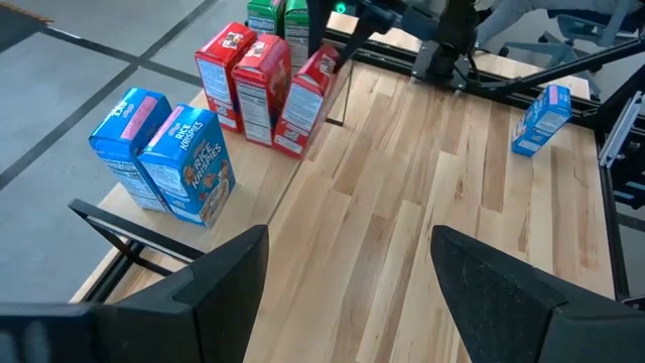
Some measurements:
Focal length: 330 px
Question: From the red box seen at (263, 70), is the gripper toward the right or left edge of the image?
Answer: Right

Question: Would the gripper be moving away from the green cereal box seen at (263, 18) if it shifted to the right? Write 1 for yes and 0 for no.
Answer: 1

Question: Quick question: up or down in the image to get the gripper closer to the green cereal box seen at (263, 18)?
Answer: Up

